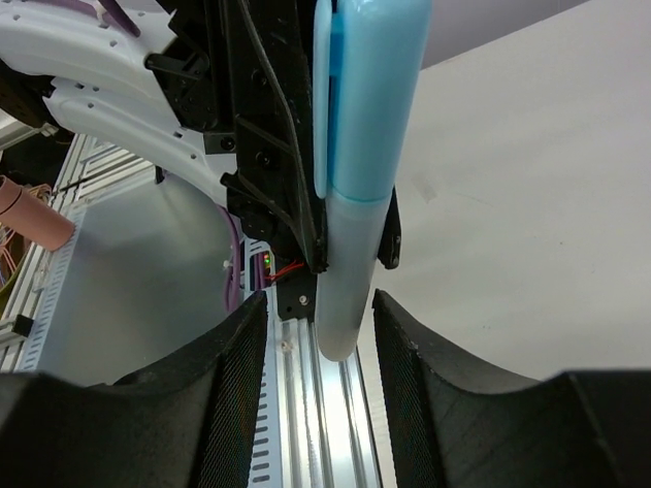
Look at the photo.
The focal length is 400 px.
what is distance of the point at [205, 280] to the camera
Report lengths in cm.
It's about 54.1 cm away.

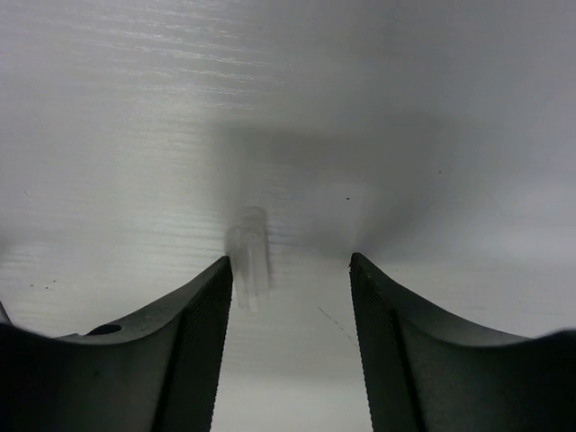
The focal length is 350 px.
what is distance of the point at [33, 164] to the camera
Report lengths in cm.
It's about 12.3 cm away.

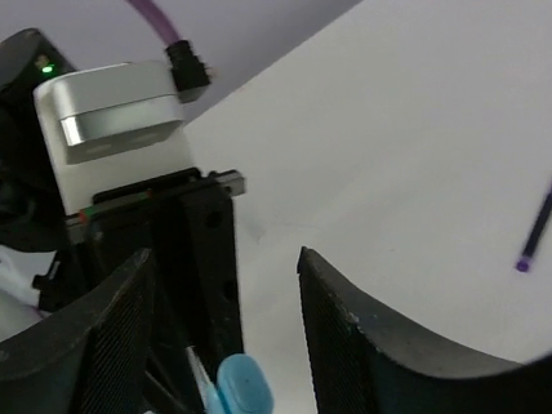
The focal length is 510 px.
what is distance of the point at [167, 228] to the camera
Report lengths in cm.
It's about 21.0 cm away.

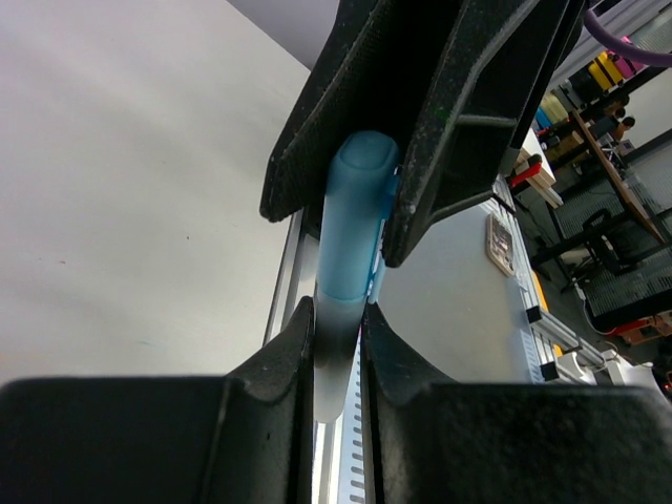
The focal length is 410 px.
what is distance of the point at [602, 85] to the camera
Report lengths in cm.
It's about 420.9 cm away.

